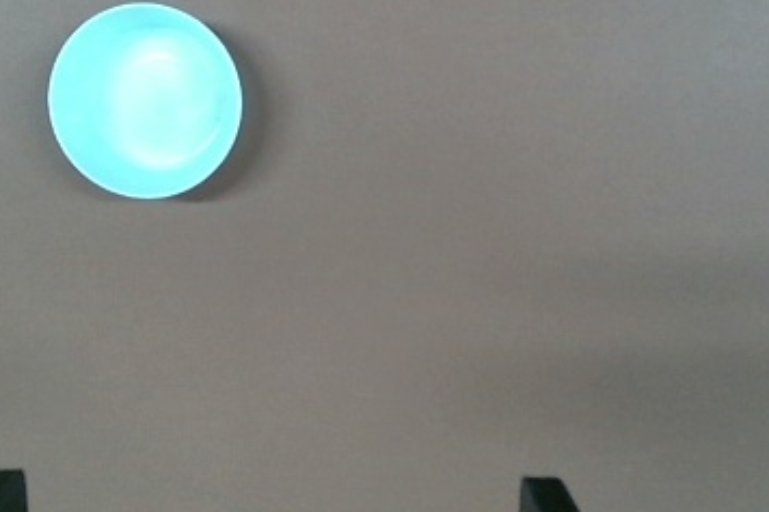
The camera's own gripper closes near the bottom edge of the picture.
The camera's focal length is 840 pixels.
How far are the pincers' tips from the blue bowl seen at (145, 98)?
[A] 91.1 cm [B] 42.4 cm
[B] 42.4 cm
